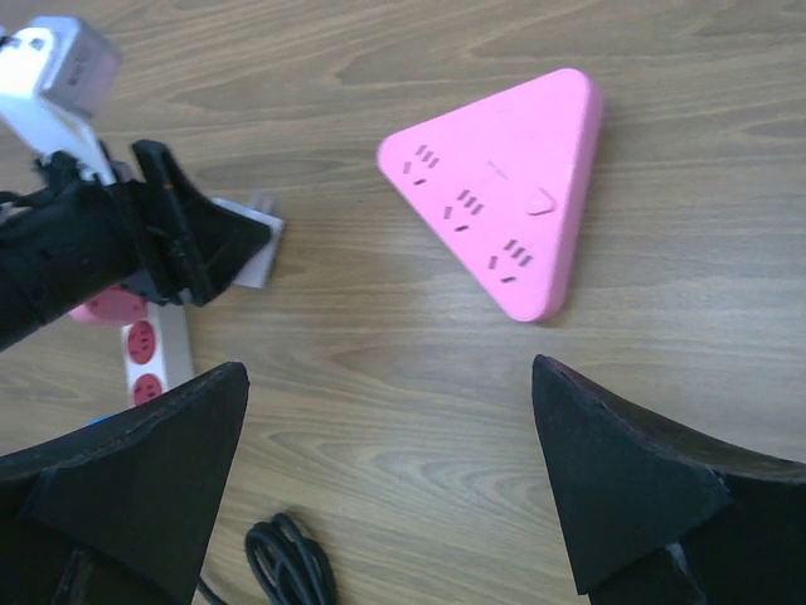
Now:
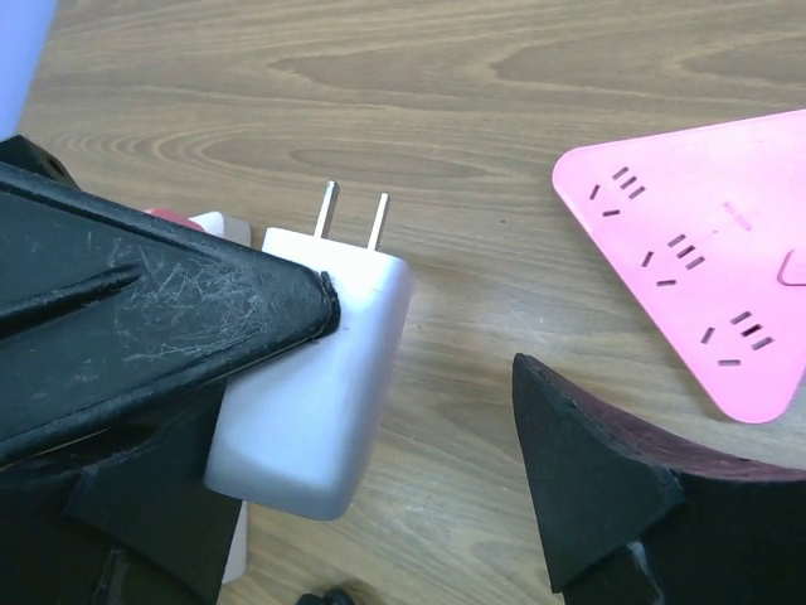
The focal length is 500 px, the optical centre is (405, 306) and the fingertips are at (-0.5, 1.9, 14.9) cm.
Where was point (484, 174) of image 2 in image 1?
[342, 165]
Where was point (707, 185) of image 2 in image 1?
[476, 150]
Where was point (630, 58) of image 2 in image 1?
[435, 53]
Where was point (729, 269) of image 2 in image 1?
[498, 209]
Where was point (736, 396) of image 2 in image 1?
[516, 303]
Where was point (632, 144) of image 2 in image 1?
[425, 126]
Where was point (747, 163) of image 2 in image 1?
[497, 129]
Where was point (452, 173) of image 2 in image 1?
[319, 168]
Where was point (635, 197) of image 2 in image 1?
[433, 166]
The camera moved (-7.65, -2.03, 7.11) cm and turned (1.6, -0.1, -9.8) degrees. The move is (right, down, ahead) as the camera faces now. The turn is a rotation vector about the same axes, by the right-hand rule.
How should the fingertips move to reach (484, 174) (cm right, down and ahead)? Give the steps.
In image 1: (342, 165)
Lens distortion: small
Without the rotation = (342, 165) rotated by (-1.6, 0.1, 9.8) degrees = (367, 171)
Parallax in x = 367 - 484 = -117 px
Pixels from centre = 367 - 405 = -38 px
Depth = (focal length * move right - pixels from centre * move ahead) / parallax = (500 * (-7.65) - (-38) * 7.11) / (-117) = (-3825 - (-270.18)) / (-117) = -3554.82 / (-117) = 30.4 cm
Right of the camera = (x - centre x) * depth / focal length = (484 - 405) * 30.4 / 500 = 4.8 cm
Down from the camera = (y - centre y) * depth / focal length = (174 - 306) * 30.4 / 500 = -8.0 cm
Offset = (right, down, depth) - fingertips = (4.8, -8.0, 30.4) - (-0.5, 1.9, 14.9) = (5.3, -9.9, 15.5) cm
Would closing now pinch that exact spot? no
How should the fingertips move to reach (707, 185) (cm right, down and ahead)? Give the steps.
In image 1: (476, 150)
Lens distortion: small
Without the rotation = (476, 150) rotated by (-1.6, 0.1, 9.8) degrees = (500, 179)
Parallax in x = 500 - 707 = -207 px
Pixels from centre = 500 - 405 = 95 px
Depth = (focal length * move right - pixels from centre * move ahead) / parallax = (500 * (-7.65) - 95 * 7.11) / (-207) = (-3825 - 675.45) / (-207) = -4500.45 / (-207) = 21.7 cm
Right of the camera: about 13.3 cm
Down from the camera: about -5.3 cm
Offset = (right, down, depth) - fingertips = (13.3, -5.3, 21.7) - (-0.5, 1.9, 14.9) = (13.8, -7.2, 6.8) cm
Would closing now pinch that exact spot? no
